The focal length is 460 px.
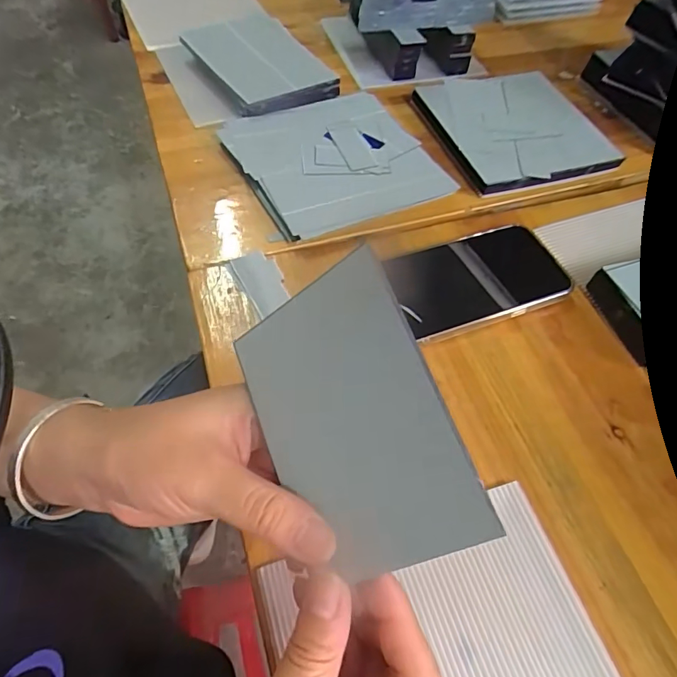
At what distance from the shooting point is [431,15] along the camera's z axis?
0.481 meters

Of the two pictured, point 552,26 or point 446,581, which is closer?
point 446,581

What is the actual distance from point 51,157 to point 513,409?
6.000 ft

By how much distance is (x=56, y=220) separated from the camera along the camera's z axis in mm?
1481

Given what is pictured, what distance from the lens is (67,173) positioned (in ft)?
5.136

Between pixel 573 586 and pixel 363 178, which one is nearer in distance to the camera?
pixel 573 586

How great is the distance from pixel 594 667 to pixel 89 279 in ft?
4.706

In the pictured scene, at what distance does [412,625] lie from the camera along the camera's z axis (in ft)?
0.531

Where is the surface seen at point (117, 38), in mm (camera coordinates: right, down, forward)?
(-997, -1354, 2095)

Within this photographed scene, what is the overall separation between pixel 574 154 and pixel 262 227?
0.984ft

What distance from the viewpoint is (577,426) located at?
12.11 inches

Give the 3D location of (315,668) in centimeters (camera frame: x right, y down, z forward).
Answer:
(-0.8, 10.9, 15.4)

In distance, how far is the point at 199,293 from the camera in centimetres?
34.4

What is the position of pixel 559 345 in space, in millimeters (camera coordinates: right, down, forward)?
(162, 5, 340)

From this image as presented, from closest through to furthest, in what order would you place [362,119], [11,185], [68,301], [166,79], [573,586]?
1. [573,586]
2. [362,119]
3. [166,79]
4. [68,301]
5. [11,185]

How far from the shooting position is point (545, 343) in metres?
0.339

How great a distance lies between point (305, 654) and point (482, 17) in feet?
1.952

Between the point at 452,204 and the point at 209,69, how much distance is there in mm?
290

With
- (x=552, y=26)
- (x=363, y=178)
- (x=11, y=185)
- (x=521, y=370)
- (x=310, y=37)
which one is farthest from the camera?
(x=11, y=185)

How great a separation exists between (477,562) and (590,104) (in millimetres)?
502

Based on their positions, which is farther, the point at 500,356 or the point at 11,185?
the point at 11,185

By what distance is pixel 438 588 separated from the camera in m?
0.260

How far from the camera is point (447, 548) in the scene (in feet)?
0.490
